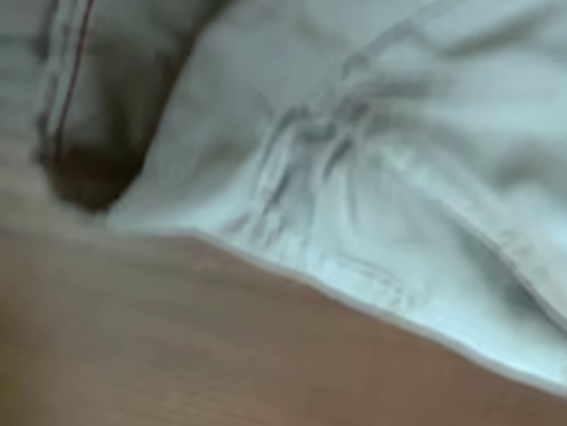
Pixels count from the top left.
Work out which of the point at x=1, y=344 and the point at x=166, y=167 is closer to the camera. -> point at x=166, y=167
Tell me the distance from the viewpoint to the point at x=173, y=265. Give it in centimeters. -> 21.1
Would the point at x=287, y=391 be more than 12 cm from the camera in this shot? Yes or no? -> yes
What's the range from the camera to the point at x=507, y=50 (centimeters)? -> 18.2
